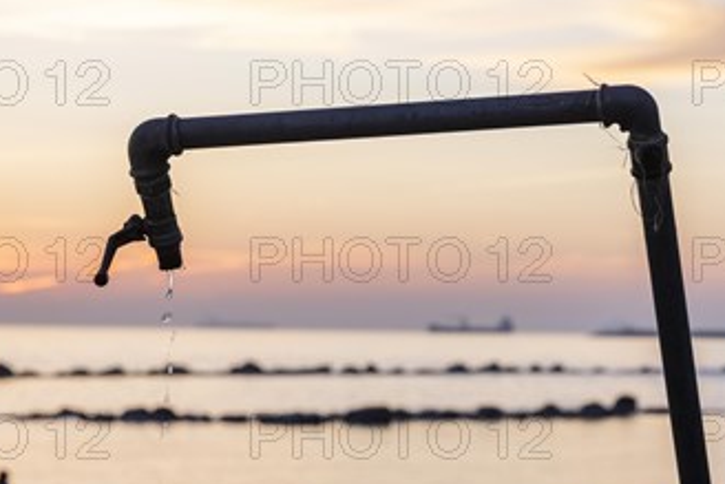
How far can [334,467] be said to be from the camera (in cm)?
7021

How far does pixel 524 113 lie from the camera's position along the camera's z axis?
4522 millimetres

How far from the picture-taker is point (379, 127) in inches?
177

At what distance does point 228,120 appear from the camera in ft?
15.5

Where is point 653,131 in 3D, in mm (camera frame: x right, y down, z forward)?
(832, -317, 4680)

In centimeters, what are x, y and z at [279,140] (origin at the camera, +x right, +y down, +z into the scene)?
(-23, -28, 462)

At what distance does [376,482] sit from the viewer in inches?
2484

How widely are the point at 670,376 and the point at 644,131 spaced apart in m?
0.71

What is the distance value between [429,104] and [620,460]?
7249 cm

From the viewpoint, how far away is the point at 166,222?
5.12 meters

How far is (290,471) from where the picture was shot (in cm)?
6788

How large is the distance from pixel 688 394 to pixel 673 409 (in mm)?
70

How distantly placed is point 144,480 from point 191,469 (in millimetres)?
4406

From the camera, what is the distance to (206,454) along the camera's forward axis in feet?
262

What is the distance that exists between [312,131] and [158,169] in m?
0.64

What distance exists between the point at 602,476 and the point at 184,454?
2293cm

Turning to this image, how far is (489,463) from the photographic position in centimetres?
7240

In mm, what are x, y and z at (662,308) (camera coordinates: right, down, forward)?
(860, 189, 4674)
